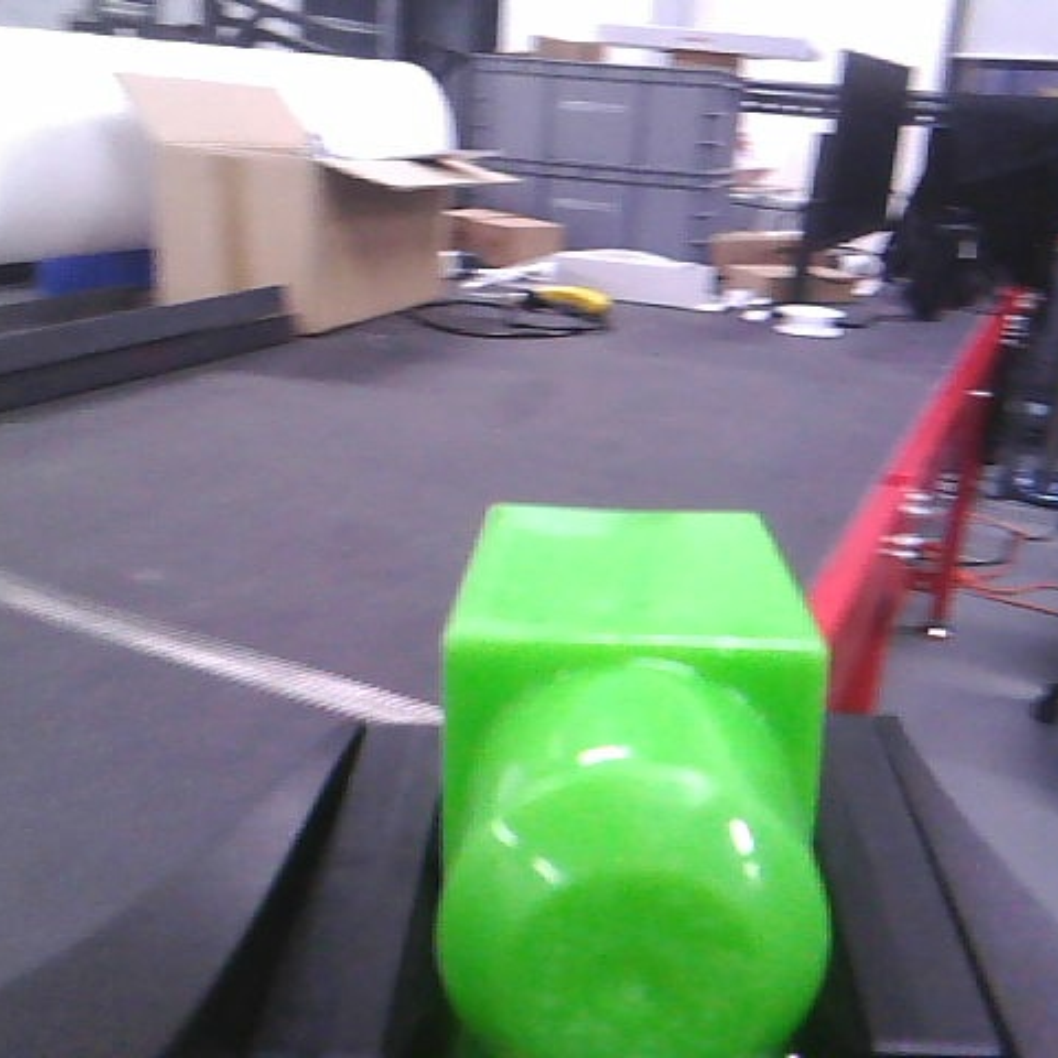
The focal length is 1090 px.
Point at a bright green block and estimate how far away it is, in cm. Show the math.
Pixel: (635, 730)
Edges: (441, 781), (818, 781)
Apparent size = 818 − 441 = 377 px
Physical size ≈ 3.3 cm
Depth = focal length × physical size / apparent size = 1090 × 3.3 / 377 = 9.5 cm
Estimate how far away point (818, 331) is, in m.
1.96
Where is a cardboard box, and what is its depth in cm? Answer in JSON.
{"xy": [296, 221], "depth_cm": 158.8}
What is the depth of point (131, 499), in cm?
97.2
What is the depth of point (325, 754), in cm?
10.9
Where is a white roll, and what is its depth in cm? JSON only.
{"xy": [51, 155], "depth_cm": 167.6}
